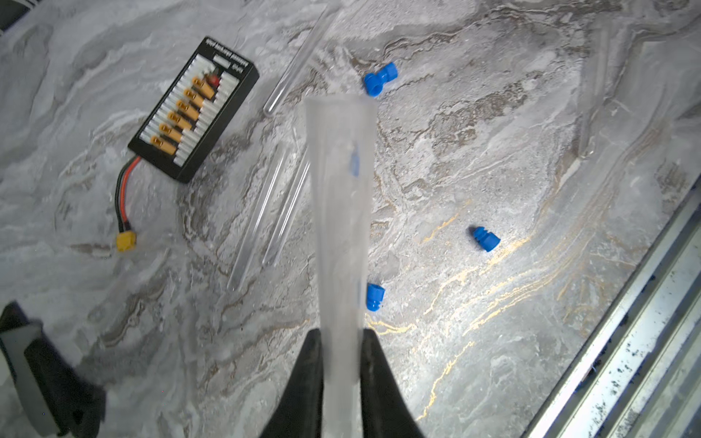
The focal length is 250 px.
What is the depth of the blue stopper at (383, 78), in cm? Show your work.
True size: about 3.6 cm
Opposite edges: (366, 87), (397, 72)
Size in pixels = sqrt((397 - 366)^2 + (87 - 72)^2) = 34 px
Distance = focal length * true size / size in pixels = 250 * 3.6 / 34 = 26.5 cm
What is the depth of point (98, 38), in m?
0.298
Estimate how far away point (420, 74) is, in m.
0.271
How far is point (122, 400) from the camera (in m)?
0.230
